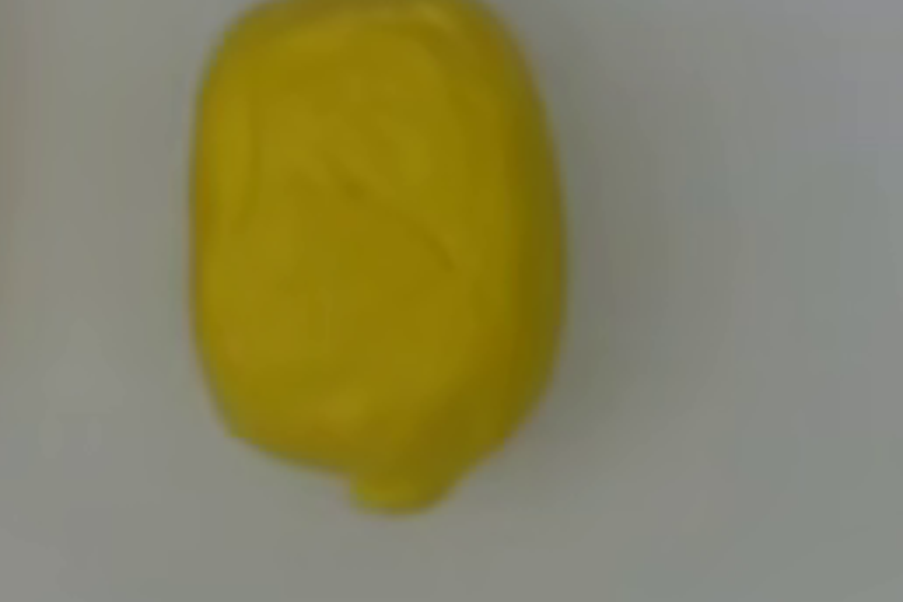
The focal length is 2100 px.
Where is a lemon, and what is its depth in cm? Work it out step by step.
Location: (379, 232)
Opposite edges: (190, 234), (565, 234)
Size in pixels = 565 - 190 = 375 px
Physical size: about 5.6 cm
Distance from the camera = focal length * physical size / size in pixels = 2100 * 5.6 / 375 = 31.4 cm
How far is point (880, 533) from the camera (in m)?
0.344
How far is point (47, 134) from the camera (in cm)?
37.2
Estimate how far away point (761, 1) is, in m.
0.366
